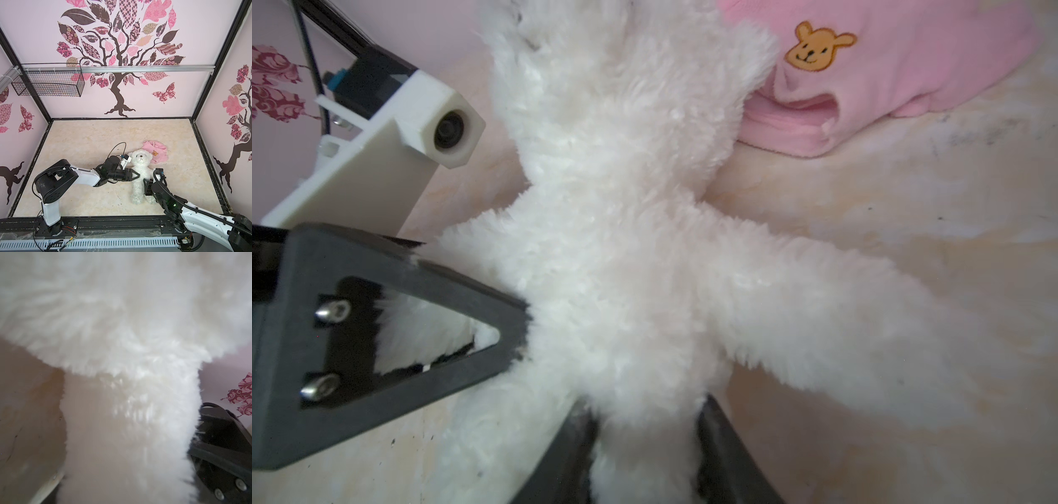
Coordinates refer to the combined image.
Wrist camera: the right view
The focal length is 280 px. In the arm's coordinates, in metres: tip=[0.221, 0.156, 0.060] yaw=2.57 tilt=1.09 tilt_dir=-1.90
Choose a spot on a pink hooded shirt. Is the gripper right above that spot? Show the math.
Pink hooded shirt: pixel (906, 65)
Going straight down, the gripper lands at: (640, 400)
Gap right in the image ≈ 0.146 m
Gap up in the image ≈ 0.151 m
Image right, in the arm's axes = (cos(yaw), sin(yaw)) = (cos(2.57), sin(2.57)) = (-0.841, 0.541)
Image up, in the arm's axes = (-sin(yaw), cos(yaw)) = (-0.541, -0.841)
Move = gap right * image right + gap up * image up = 0.146 * (-0.841, 0.541) + 0.151 * (-0.541, -0.841) = (-0.204, -0.048) m
Target = tip + move = (0.221, 0.156) + (-0.204, -0.048) = (0.017, 0.108) m
Distance to move = sqrt((-0.204)^2 + (-0.048)^2) = 0.210 m
Lined up (within 0.02 m)? 0.210 >= 0.02, so no
